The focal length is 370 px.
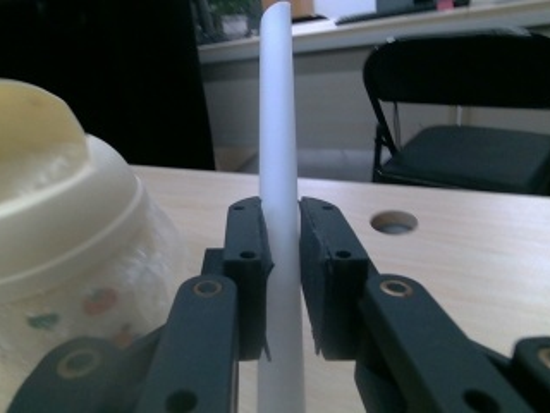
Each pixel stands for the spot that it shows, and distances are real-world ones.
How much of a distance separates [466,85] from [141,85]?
958mm

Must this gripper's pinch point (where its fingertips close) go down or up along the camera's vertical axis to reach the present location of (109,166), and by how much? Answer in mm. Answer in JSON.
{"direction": "up", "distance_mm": 33}

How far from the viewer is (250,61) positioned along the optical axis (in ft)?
5.34

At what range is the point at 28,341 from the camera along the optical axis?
0.22 metres

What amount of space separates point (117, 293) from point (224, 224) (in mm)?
240

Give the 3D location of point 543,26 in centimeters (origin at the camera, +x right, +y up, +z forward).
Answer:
(81.5, 54.7, 118.9)

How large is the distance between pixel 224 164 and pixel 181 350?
2.10 metres

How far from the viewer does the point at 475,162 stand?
3.317ft

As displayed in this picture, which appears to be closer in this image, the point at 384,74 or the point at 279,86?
the point at 279,86

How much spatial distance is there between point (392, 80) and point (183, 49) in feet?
2.42

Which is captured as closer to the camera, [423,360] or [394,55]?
[423,360]

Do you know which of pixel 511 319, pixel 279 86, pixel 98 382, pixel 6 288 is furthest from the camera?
pixel 511 319

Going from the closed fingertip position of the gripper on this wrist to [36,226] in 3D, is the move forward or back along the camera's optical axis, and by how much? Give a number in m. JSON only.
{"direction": "forward", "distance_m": 0.088}

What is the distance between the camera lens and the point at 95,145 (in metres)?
0.24

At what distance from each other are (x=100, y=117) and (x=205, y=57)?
549 millimetres

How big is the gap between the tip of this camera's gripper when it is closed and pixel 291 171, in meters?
0.02

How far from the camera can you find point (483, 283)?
32.4cm

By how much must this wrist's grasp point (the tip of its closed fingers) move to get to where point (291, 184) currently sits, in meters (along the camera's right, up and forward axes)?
(0.004, 0.013, 0.008)

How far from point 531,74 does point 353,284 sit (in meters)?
0.86

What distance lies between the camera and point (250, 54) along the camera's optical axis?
1605mm

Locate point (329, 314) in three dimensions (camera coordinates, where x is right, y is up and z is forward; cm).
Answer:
(1.1, -2.3, 8.0)

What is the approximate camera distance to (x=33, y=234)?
0.656ft

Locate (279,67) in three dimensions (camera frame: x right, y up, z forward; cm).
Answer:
(0.2, 5.7, 15.4)

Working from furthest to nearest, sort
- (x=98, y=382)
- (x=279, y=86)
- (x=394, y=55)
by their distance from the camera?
(x=394, y=55)
(x=279, y=86)
(x=98, y=382)

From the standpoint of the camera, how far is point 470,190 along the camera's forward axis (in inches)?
37.73

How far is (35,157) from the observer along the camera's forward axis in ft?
0.79

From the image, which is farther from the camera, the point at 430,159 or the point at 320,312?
the point at 430,159
